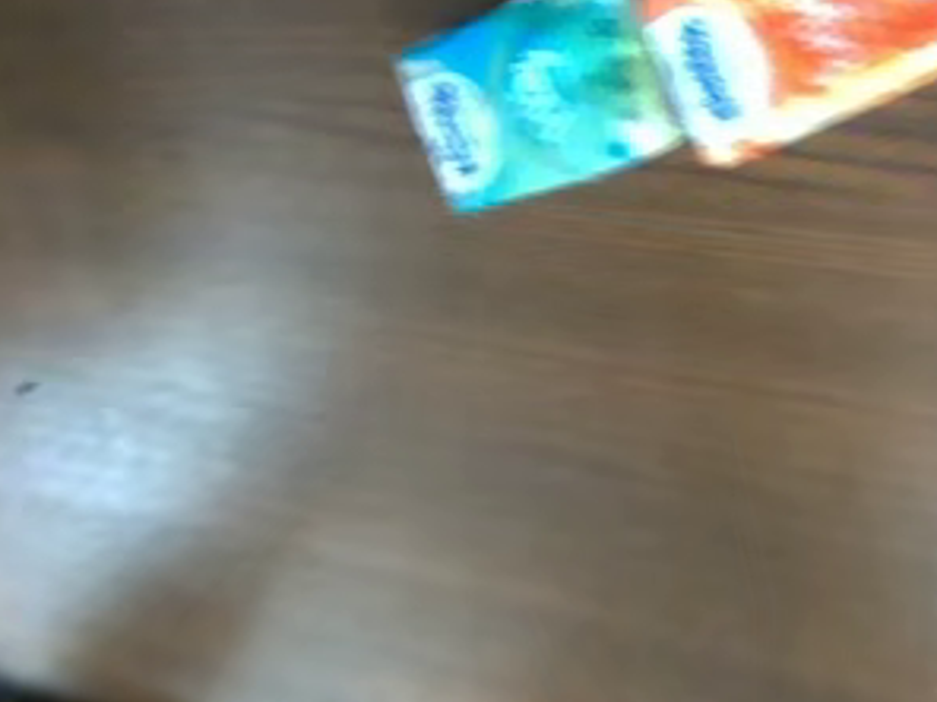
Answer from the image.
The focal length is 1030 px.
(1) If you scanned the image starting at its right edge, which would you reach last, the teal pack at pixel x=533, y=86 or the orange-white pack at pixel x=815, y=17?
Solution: The teal pack.
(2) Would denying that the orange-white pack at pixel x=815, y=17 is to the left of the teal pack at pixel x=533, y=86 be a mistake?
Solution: No.
